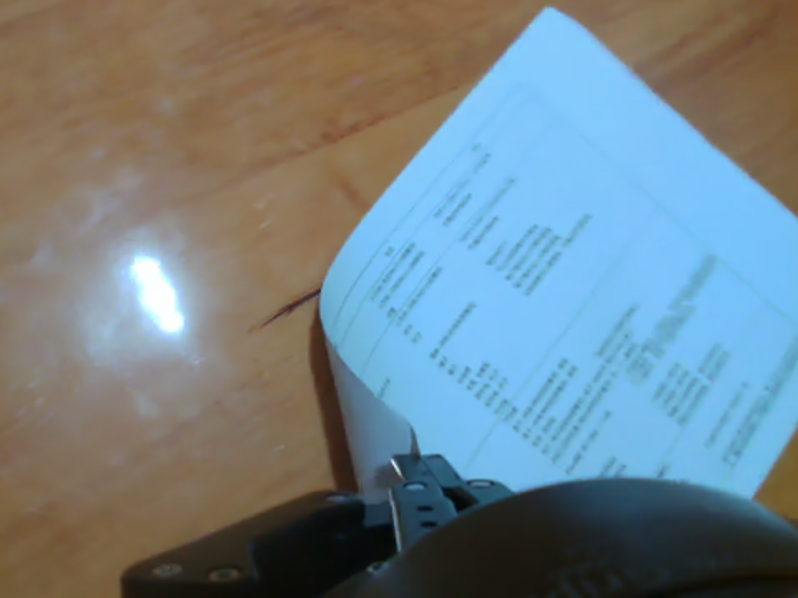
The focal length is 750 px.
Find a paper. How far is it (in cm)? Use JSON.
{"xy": [566, 316], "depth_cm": 33.0}
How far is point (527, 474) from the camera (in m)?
0.316
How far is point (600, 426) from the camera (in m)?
0.325
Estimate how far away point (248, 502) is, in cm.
29.8
